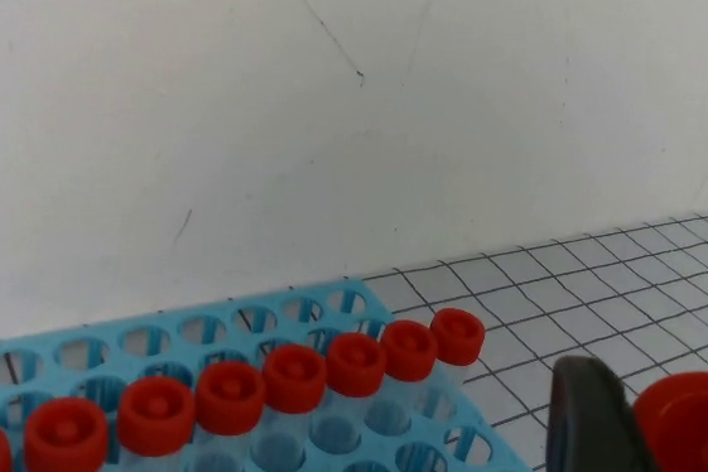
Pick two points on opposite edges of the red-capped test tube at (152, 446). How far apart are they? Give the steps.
Physical size ~ 2.2 cm
Edge pixels: (120, 444), (180, 449)
Size in pixels = sqrt((180 - 120)**2 + (449 - 444)**2) = 60 px
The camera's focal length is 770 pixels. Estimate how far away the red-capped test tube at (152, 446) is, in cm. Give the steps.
Depth = focal length * physical size / size in pixels = 770 * 2.2 / 60 = 28.2 cm
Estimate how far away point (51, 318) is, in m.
0.47
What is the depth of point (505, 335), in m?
0.60
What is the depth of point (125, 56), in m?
0.41
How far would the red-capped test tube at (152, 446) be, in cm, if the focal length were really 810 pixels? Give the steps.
Depth = focal length * physical size / size in pixels = 810 * 2.2 / 60 = 29.7 cm
